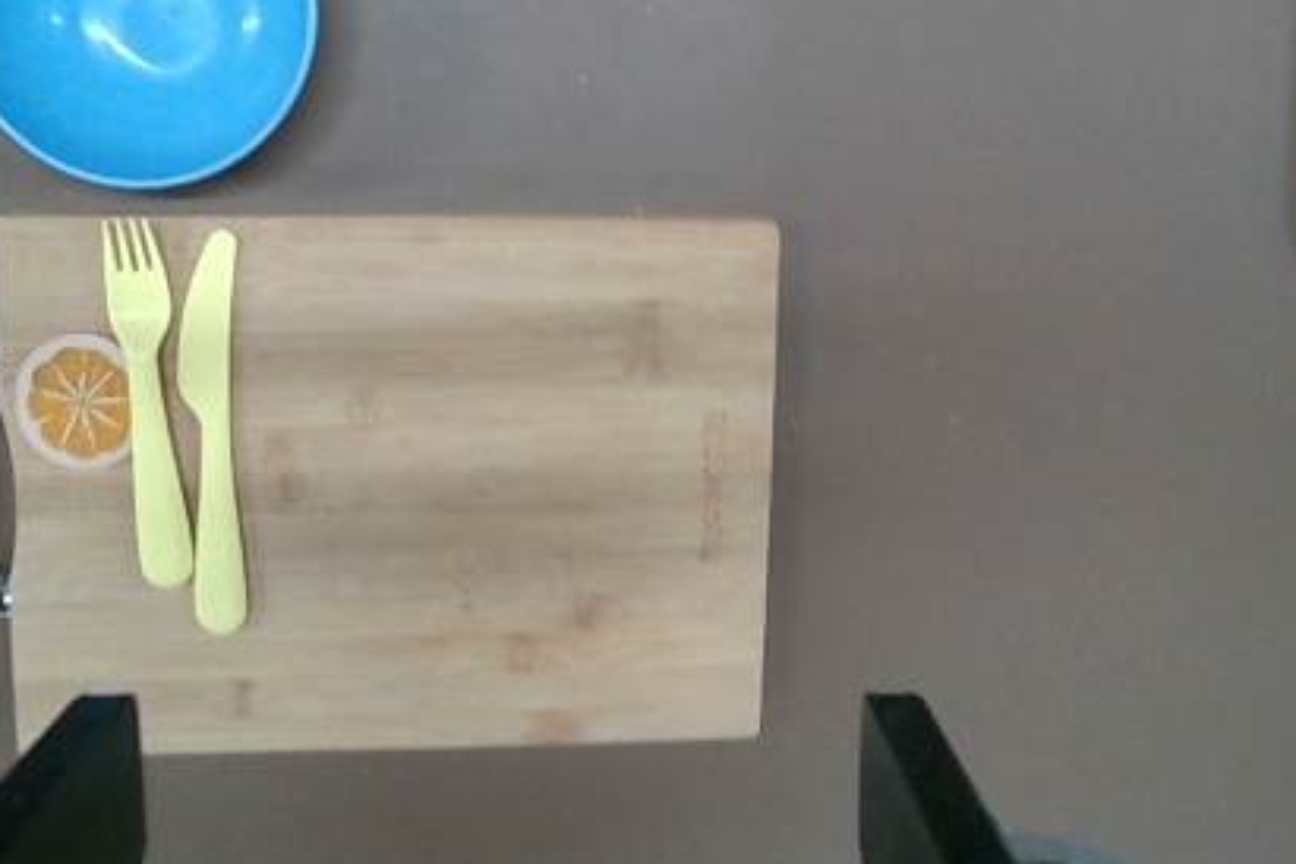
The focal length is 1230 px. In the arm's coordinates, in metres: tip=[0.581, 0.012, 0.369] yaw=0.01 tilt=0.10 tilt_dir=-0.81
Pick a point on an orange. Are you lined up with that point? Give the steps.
Orange: at (70, 402)
Spot straight below the gripper: (499, 272)
Offset right in the image ≈ -0.179 m
Offset up in the image ≈ -0.048 m
Image right, in the arm's axes = (cos(yaw), sin(yaw)) = (cos(0.01), sin(0.01)) = (1.000, 0.010)
Image up, in the arm's axes = (-sin(yaw), cos(yaw)) = (-0.010, 1.000)
Move = offset right × image right + offset up × image up = -0.179 × (1.000, 0.010) + (-0.048) × (-0.010, 1.000) = (-0.179, -0.050) m
New position = tip + move = (0.581, 0.012) + (-0.179, -0.050) = (0.402, -0.038) m
Length of the move = √((-0.179)² + (-0.050)²) = 0.186 m
Lined up (within 0.02 m)? 0.186 ≥ 0.02, so no
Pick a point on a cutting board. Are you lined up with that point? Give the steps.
Cutting board: at (502, 420)
Spot straight below the gripper: (499, 272)
Offset right in the image ≈ -0.001 m
Offset up in the image ≈ -0.064 m
Image right, in the arm's axes = (cos(yaw), sin(yaw)) = (cos(0.01), sin(0.01)) = (1.000, 0.010)
Image up, in the arm's axes = (-sin(yaw), cos(yaw)) = (-0.010, 1.000)
Move = offset right × image right + offset up × image up = -0.001 × (1.000, 0.010) + (-0.064) × (-0.010, 1.000) = (0.000, -0.064) m
New position = tip + move = (0.581, 0.012) + (0.000, -0.064) = (0.581, -0.052) m
Length of the move = √(0.000² + (-0.064)²) = 0.064 m
Lined up (within 0.02 m)? 0.064 ≥ 0.02, so no
